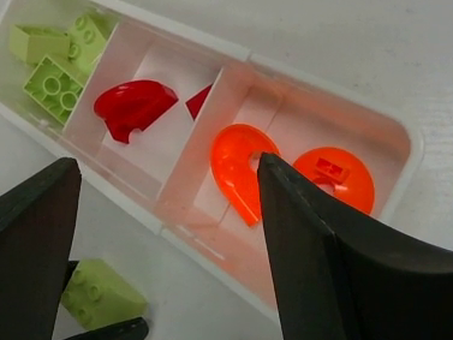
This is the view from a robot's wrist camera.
[request] Is the green block located at column 99, row 298 inside 0.4 m of the manipulator's finger tips? Reply YES or NO.
[reply] YES
[request] How far does the white tray located at column 267, row 97 lie from the point of view of this shot in meters?
[reply] 0.276
[request] Is the white tray located at column 267, row 97 leftward or rightward of the gripper?
[reply] right
